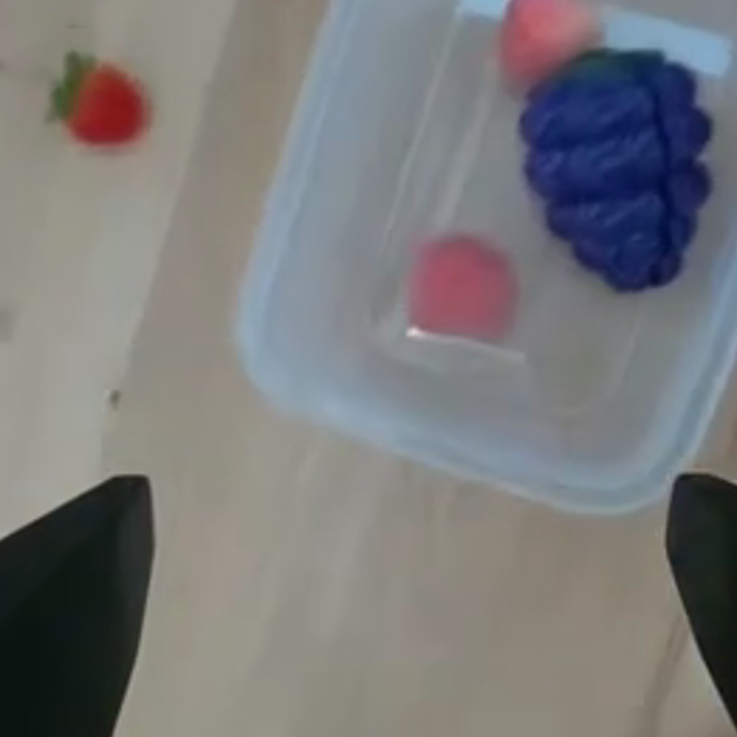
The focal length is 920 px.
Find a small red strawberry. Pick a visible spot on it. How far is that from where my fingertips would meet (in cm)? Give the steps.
Where the fingertips would meet: pixel (419, 523), depth ≈ 11.0 cm
Small red strawberry: pixel (97, 100), depth ≈ 29.9 cm
Forward = object depth − fingertip depth = 29.9 − 11.0 = 18.9 cm
Right of the fingertips ≈ -8.8 cm
Down from the fingertips ≈ -10.5 cm
Straight-line distance = √(forward² + right² + down²) = √(18.9² + (-8.8)² + (-10.5)²) = 23.3 cm
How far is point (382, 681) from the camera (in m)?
0.284
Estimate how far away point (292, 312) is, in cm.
29.5
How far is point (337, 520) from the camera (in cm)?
29.0
